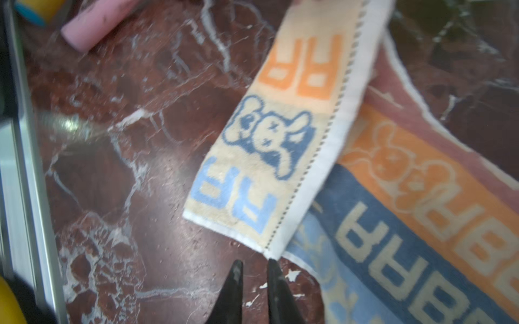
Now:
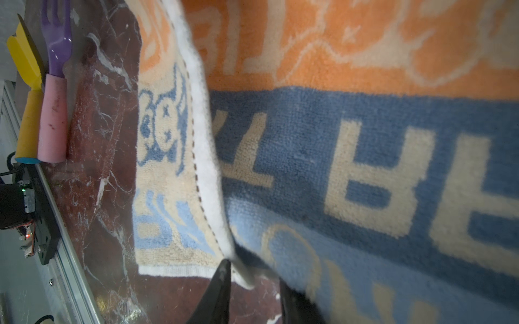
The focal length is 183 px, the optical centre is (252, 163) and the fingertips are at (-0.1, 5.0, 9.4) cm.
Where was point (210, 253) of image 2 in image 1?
[256, 229]
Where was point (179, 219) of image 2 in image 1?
[256, 202]
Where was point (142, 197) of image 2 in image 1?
[223, 167]
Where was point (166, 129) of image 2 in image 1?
[267, 137]
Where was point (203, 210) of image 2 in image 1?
[287, 208]
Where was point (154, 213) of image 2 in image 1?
[225, 183]
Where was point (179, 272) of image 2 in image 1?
[221, 231]
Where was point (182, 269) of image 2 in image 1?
[224, 229]
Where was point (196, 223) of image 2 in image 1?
[272, 212]
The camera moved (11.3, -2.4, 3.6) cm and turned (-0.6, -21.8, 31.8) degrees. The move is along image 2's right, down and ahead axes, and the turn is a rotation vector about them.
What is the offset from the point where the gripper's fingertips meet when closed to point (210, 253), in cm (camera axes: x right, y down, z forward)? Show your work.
Match in image 1: (256, 229)
Lens distortion: small
With the camera's turn undone = (256, 229) rotated by (0.6, 21.8, -31.8) degrees = (366, 201)
Shift in x = 366 - 210 = 156 px
Pixels from centre = 366 - 252 = 114 px
Depth = (focal length * move right - pixels from centre * move ahead) / shift = (183 * 11.3 - 114 * 3.6) / 156 = (2067.9 - 410.4) / 156 = 1657.5 / 156 = 10.6 cm
Right of the camera ~ -2.5 cm
Down from the camera ~ 4.9 cm
Offset = (right, down, depth) - fingertips = (-2.5, 4.9, 10.6) - (-0.1, 5.0, 9.4) = (-2.4, -0.1, 1.2) cm
Is that point where the fingertips would close? maybe
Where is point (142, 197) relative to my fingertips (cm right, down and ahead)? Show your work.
Match in image 1: (223, 167)
Lens distortion: small
With the camera's turn undone = (223, 167) rotated by (0.6, 21.8, -31.8) degrees = (296, 161)
Shift in x = 296 - 142 = 154 px
Pixels from centre = 296 - 252 = 44 px
Depth = (focal length * move right - pixels from centre * move ahead) / shift = (183 * 11.3 - 44 * 3.6) / 154 = (2067.9 - 158.4) / 154 = 1909.5 / 154 = 12.4 cm
Right of the camera = (x - centre x) * depth / focal length = (142 - 252) * 12.4 / 183 = -7.5 cm
Down from the camera = (y - centre y) * depth / focal length = (197 - 163) * 12.4 / 183 = 2.3 cm
Offset = (right, down, depth) - fingertips = (-7.5, 2.3, 12.4) - (-0.1, 5.0, 9.4) = (-7.4, -2.7, 3.0) cm
Is that point where the fingertips would close? no
